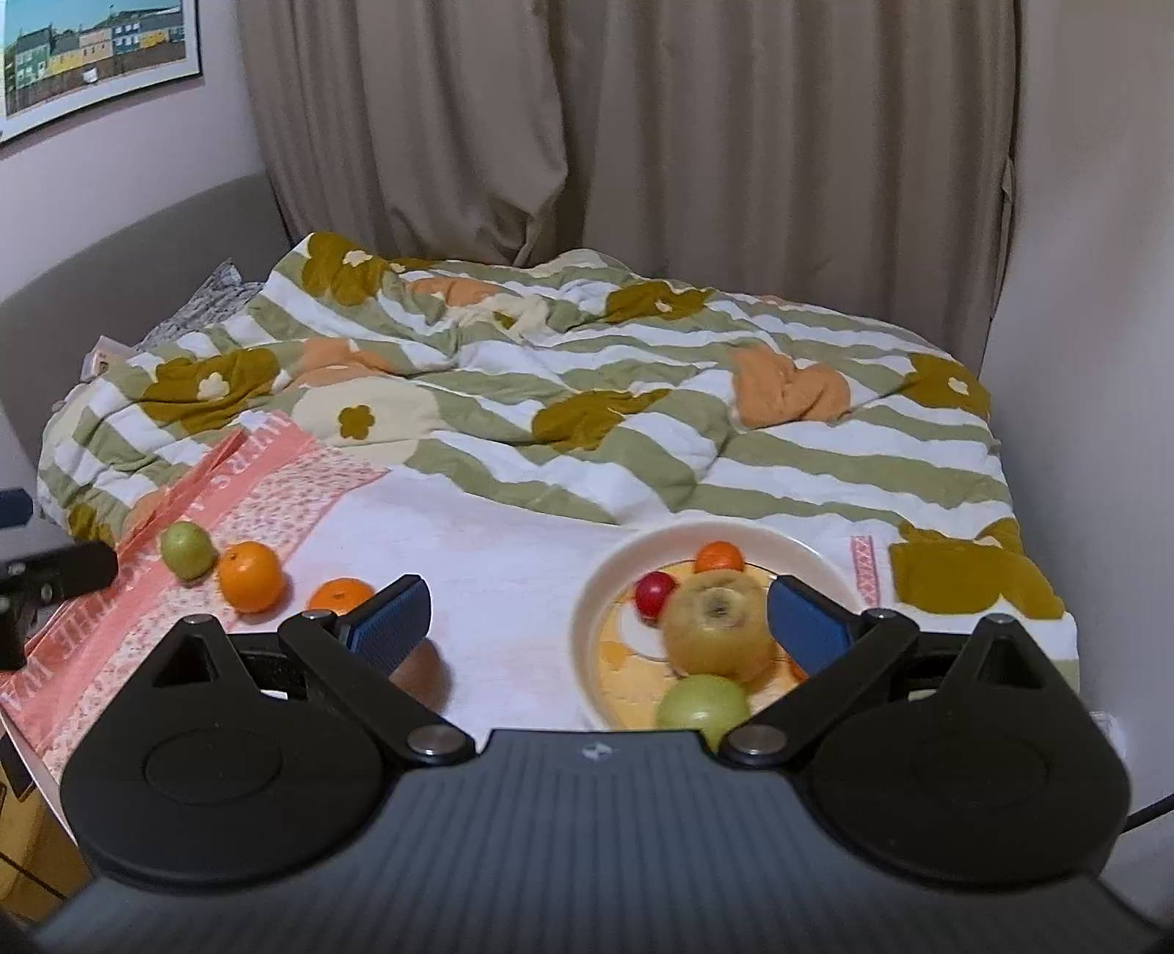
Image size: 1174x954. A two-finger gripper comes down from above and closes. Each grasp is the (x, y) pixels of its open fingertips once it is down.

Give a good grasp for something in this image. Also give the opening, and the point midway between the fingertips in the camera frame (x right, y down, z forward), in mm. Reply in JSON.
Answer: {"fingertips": [[214, 587], [301, 586]], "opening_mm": 89, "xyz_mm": [-267, 107, 364]}

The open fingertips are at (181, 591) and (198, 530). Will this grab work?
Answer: Yes

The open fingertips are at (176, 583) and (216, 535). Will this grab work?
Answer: Yes

